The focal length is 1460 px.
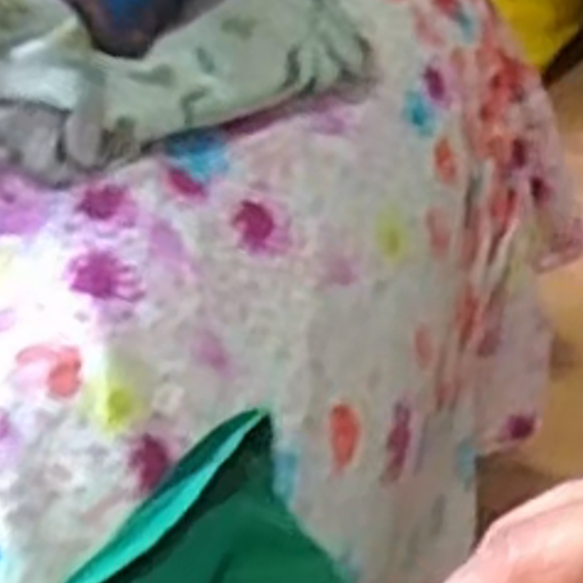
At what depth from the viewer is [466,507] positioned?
33.34 inches

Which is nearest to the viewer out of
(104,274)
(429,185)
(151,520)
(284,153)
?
(151,520)

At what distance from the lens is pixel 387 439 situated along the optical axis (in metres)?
0.649

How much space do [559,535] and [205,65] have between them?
35.2 centimetres

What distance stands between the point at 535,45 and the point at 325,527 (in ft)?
3.117

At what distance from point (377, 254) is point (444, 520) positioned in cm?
23.1

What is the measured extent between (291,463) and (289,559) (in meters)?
0.055

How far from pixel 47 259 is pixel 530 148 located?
0.458 metres

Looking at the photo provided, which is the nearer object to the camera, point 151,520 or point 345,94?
point 151,520

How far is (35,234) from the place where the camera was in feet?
1.882

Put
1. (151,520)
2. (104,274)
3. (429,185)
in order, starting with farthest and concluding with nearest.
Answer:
(429,185), (104,274), (151,520)

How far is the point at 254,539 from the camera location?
1.726 feet

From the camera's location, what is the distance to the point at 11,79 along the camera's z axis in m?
0.569

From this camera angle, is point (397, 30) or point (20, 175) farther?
point (397, 30)

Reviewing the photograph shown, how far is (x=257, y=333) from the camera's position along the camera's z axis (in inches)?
23.06

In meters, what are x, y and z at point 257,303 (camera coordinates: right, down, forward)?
(-0.014, 0.005, 0.589)

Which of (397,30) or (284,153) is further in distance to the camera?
(397,30)

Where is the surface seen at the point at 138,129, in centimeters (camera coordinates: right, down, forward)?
(-6.2, -6.6, 59.6)

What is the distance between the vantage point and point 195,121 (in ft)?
1.997

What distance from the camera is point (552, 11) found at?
1417 millimetres

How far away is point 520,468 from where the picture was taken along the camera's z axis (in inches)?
42.93

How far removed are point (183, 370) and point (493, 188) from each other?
0.317m

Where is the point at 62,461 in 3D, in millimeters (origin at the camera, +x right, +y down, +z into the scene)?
(-77, 56, 505)
